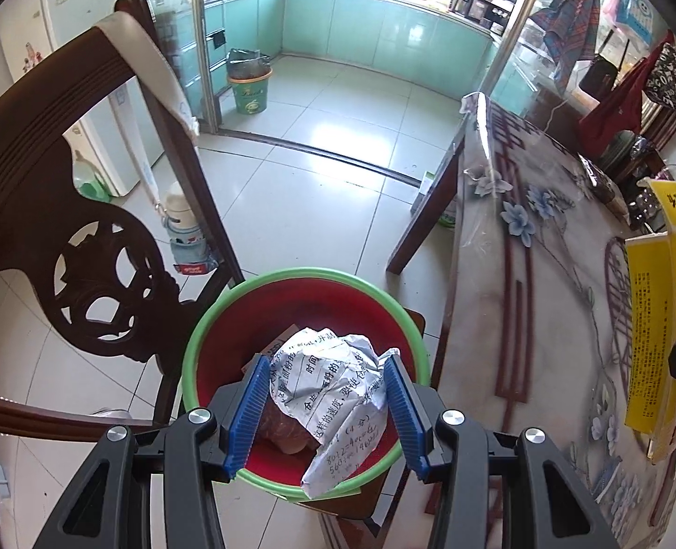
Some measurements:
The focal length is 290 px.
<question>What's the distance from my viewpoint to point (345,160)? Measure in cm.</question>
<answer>139cm</answer>
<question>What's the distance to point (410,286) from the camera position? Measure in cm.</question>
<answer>111cm</answer>
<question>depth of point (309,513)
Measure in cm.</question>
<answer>68cm</answer>
